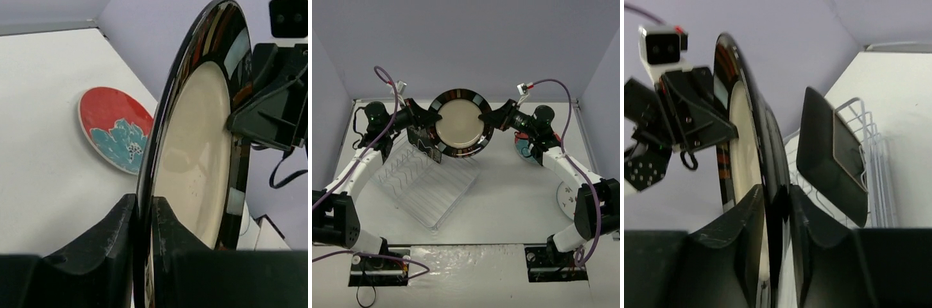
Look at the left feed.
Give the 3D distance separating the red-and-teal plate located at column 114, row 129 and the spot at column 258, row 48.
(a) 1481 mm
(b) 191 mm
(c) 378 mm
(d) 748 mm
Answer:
c
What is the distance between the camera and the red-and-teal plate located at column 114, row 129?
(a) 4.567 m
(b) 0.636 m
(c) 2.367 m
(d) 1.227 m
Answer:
b
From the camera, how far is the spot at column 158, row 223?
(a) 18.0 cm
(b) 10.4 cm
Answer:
b
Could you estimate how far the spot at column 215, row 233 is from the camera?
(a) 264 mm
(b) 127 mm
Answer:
a
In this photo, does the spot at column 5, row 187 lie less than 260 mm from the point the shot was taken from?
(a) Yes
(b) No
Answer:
b
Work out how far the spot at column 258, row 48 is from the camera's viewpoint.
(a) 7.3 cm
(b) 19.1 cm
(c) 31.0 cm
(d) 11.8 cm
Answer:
c
